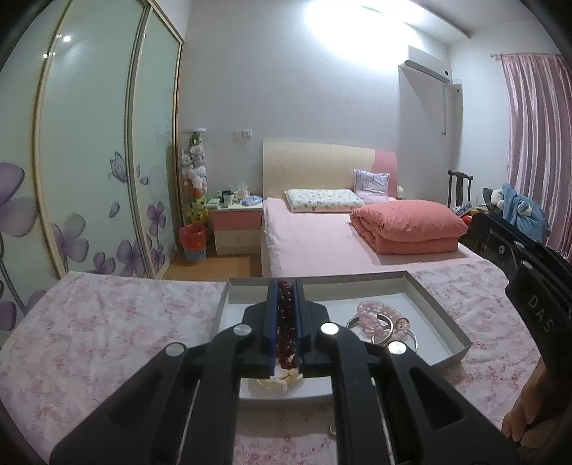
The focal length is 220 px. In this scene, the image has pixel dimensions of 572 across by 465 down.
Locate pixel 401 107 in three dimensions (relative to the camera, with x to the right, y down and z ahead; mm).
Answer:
(1357, -1475, 1996)

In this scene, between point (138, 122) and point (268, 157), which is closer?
point (138, 122)

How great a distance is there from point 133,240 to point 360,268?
1.423m

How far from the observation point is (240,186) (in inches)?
82.23

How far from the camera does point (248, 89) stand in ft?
5.899

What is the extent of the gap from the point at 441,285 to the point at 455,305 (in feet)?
0.227

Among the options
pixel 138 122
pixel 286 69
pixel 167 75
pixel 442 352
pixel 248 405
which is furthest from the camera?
pixel 286 69

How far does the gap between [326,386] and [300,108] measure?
87.83 inches

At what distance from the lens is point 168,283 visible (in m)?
0.369

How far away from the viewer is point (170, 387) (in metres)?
0.044

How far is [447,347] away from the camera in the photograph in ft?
0.720

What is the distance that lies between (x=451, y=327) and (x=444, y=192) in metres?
3.026

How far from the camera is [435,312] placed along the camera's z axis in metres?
0.271

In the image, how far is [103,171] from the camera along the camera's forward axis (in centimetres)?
86.7

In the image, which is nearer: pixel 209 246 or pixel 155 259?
pixel 155 259

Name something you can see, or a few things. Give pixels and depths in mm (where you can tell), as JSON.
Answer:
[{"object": "shallow white cardboard tray", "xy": [440, 315], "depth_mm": 260}, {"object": "folded salmon quilt", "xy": [408, 225], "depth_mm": 1086}, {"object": "pale pink bead bracelet", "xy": [375, 315]}, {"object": "pink floral cloth", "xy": [107, 322], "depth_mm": 244}]

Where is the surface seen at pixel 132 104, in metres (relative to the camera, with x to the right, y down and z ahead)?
(-0.988, -0.830, 0.973)

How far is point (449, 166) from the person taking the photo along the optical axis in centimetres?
231.5
